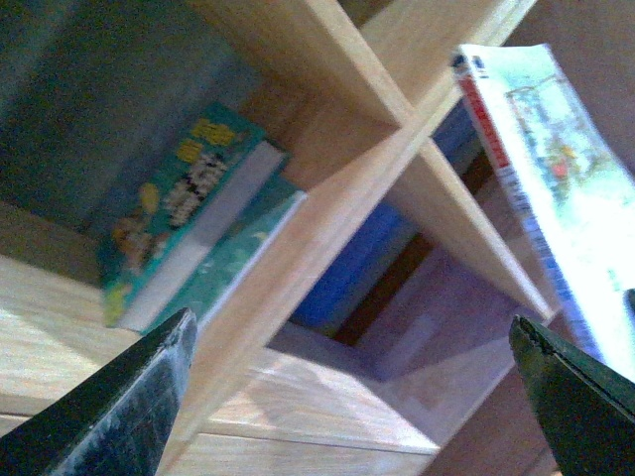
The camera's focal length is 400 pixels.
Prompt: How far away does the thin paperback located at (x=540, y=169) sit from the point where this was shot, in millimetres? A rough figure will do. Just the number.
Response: 209

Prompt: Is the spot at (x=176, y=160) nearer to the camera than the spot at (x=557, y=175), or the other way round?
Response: spot at (x=557, y=175)

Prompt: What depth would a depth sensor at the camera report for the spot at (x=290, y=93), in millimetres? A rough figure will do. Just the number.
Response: 484

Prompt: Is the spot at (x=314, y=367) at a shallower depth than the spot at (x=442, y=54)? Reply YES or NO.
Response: NO

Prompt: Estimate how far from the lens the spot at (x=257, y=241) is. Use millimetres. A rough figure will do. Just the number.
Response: 382

